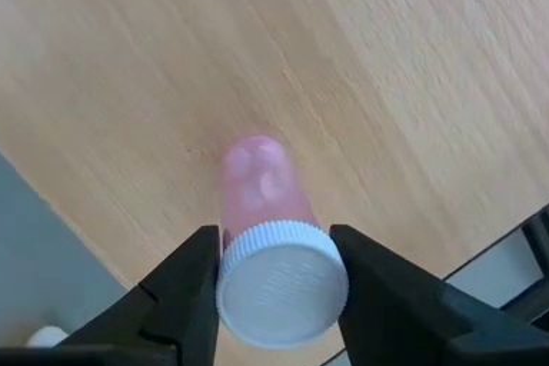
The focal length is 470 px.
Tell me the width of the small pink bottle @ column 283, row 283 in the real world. roughly 20 mm
